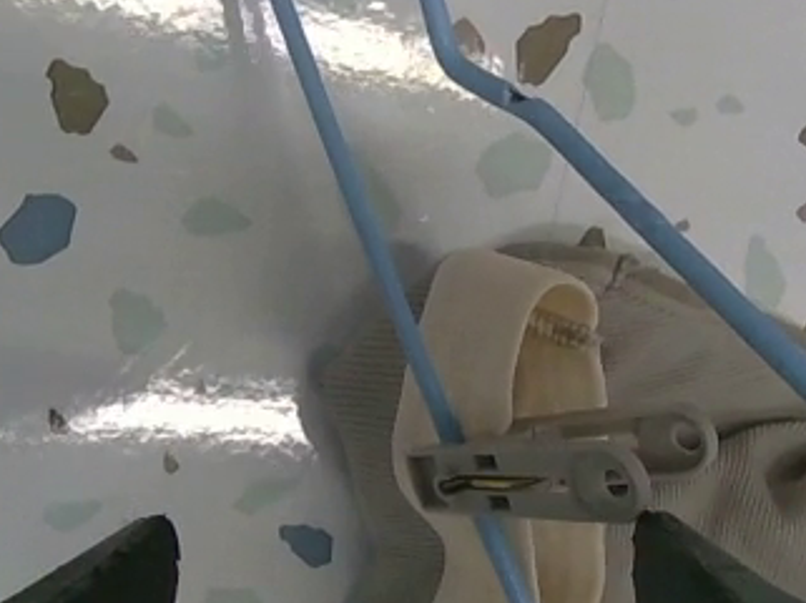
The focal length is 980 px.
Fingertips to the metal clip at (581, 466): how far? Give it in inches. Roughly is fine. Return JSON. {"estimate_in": 1}
